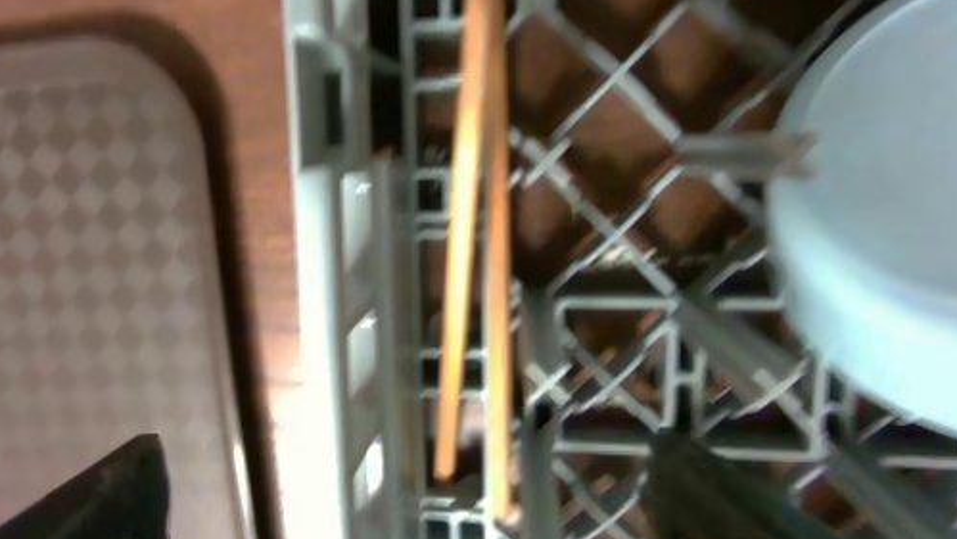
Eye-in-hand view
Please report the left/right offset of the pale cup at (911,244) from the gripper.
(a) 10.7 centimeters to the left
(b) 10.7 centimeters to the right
(b) 10.7 centimeters to the right
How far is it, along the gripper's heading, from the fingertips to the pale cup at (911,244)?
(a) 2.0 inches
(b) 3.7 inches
(a) 2.0 inches
